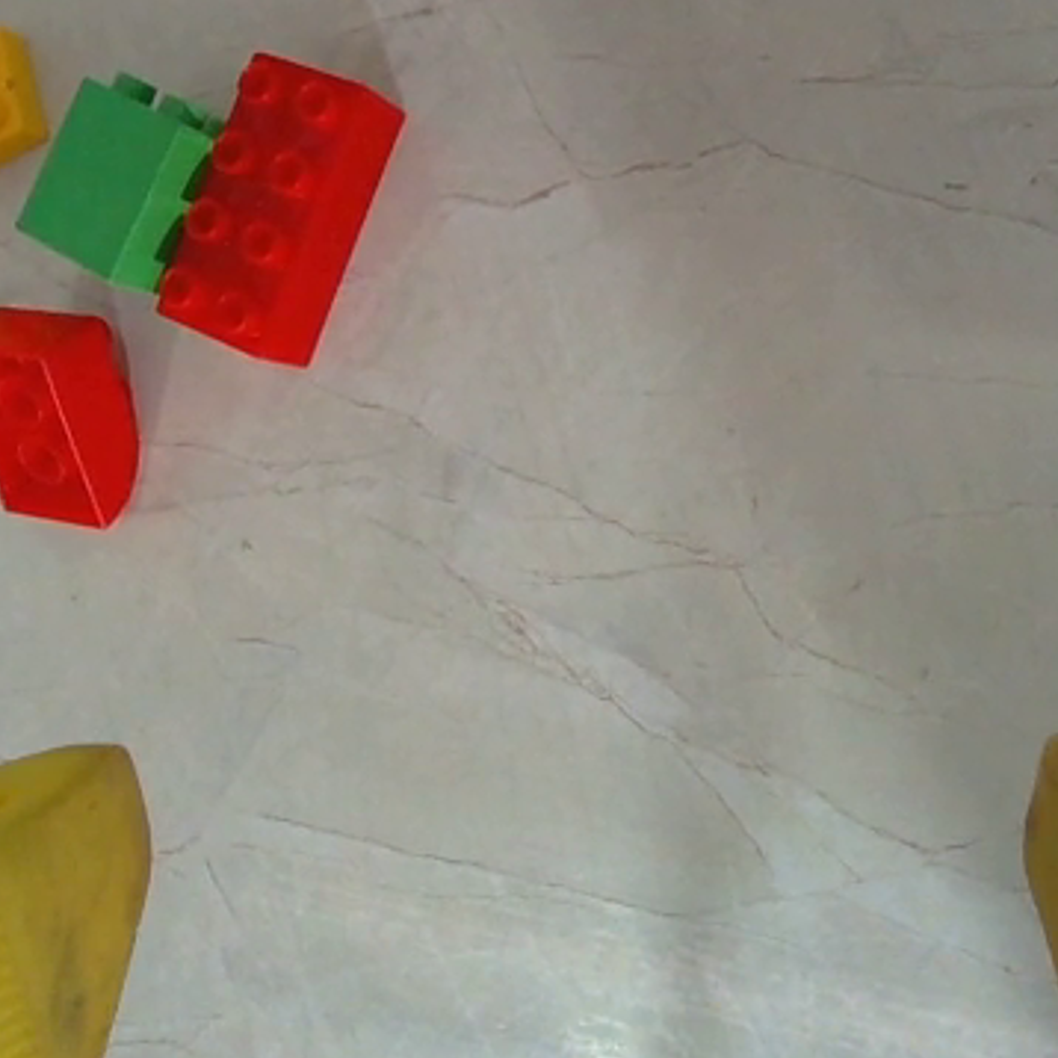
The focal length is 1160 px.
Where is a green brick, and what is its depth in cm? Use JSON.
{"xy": [116, 184], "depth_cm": 25.4}
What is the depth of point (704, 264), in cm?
23.9
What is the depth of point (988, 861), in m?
0.209
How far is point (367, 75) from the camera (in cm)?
27.2
